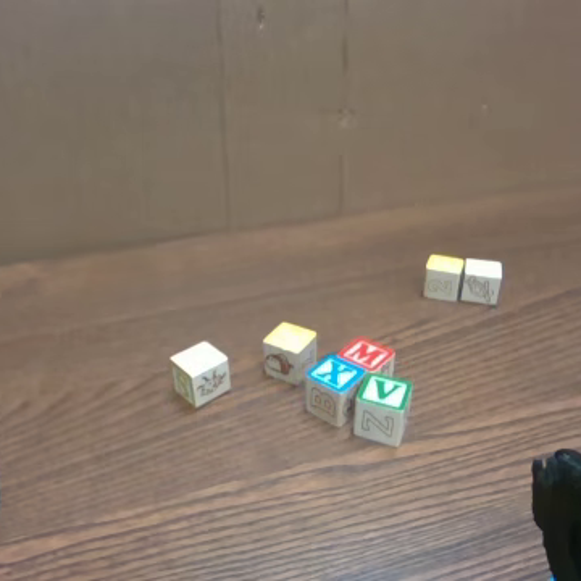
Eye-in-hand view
forward distance from the jaw tips along the gripper's pointing direction to the whitish block at column 200, row 362 (cm) = 23.3
required lateral move for the whitish block at column 200, row 362 = left
